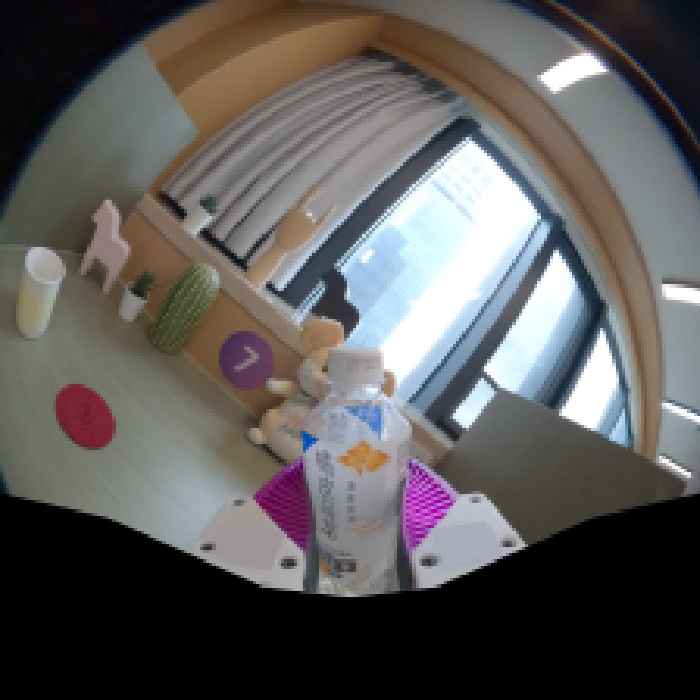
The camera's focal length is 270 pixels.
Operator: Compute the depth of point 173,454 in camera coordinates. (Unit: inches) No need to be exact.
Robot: roughly 11 inches
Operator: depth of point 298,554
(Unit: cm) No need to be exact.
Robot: roughly 7 centimetres
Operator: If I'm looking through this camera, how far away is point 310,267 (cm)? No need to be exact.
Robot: roughly 99 centimetres
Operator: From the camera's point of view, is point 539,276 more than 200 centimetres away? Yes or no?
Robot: no
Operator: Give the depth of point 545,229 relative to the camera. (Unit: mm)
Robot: roughly 1157 millimetres
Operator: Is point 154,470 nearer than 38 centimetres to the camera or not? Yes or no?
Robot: yes
